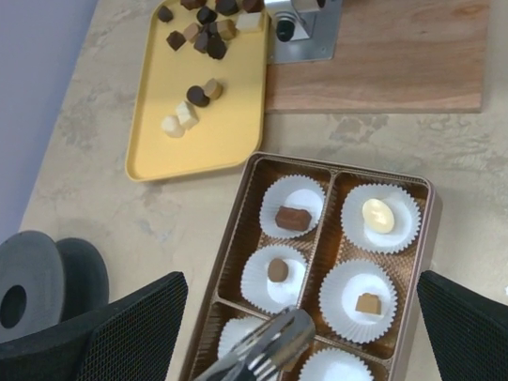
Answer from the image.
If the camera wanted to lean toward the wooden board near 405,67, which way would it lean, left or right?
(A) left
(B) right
(B)
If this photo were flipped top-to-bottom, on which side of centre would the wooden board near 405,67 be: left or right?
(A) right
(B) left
(A)
